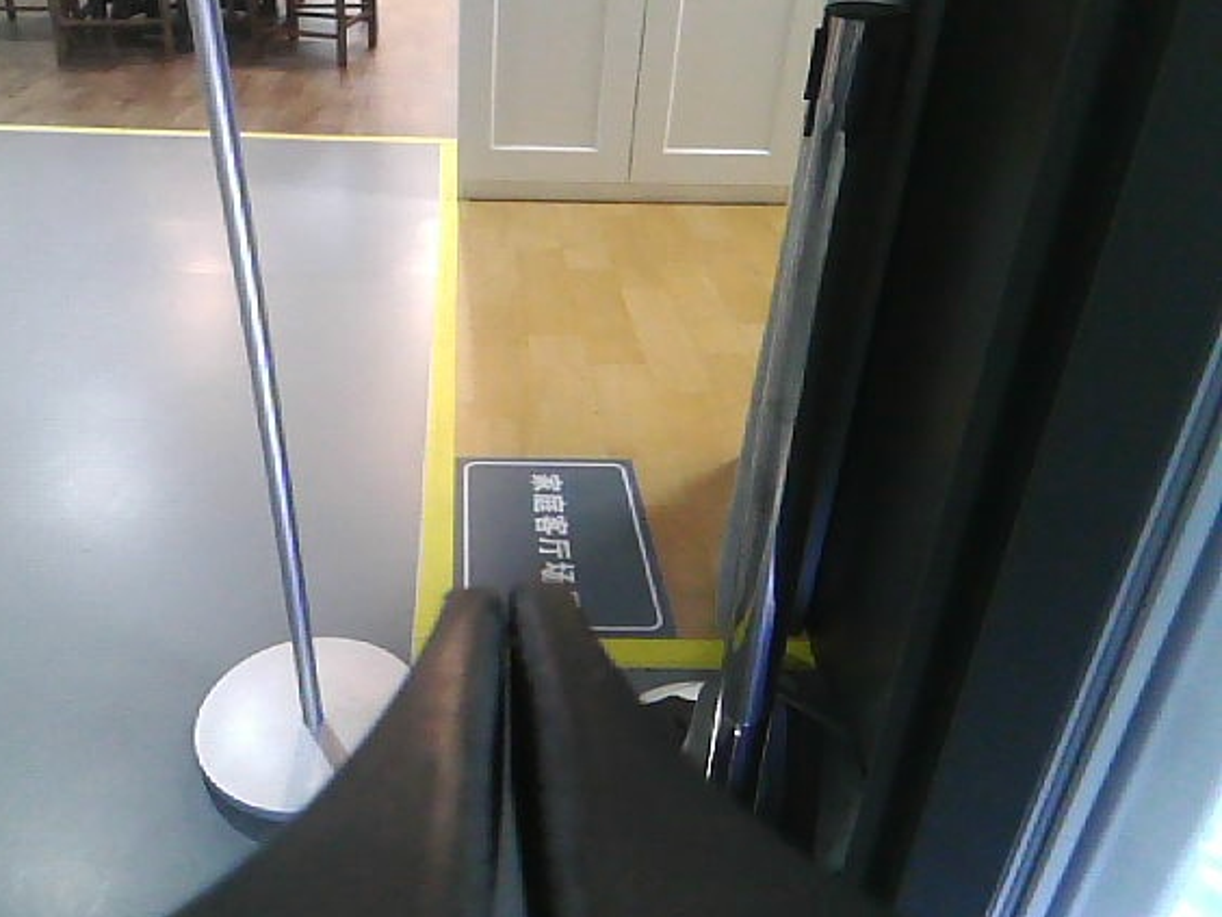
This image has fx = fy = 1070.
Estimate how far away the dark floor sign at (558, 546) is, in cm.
163.5
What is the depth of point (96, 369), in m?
2.129
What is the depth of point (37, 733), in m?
1.310
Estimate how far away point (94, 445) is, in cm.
188.1
